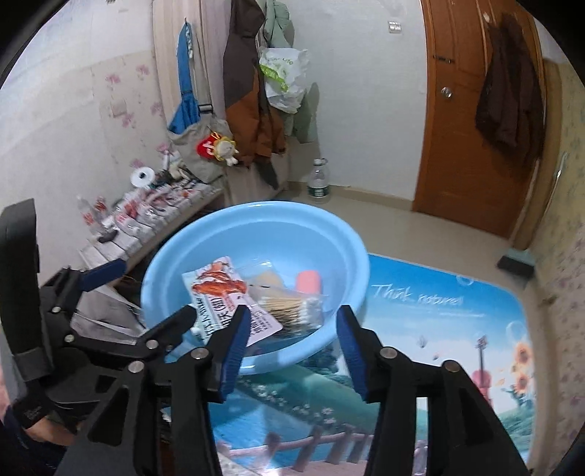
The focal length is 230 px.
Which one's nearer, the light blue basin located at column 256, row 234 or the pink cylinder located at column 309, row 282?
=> pink cylinder
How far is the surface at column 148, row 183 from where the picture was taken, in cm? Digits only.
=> 93.6
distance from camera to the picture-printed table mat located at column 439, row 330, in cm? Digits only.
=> 24.0
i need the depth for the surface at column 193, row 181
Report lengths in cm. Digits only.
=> 102.3
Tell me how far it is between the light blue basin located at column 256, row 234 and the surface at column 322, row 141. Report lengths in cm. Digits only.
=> 137.5
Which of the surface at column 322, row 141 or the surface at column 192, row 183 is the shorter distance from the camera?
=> surface at column 192, row 183
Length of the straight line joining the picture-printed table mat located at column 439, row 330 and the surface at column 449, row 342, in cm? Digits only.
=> 2.4
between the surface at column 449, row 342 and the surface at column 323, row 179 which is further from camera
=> surface at column 323, row 179
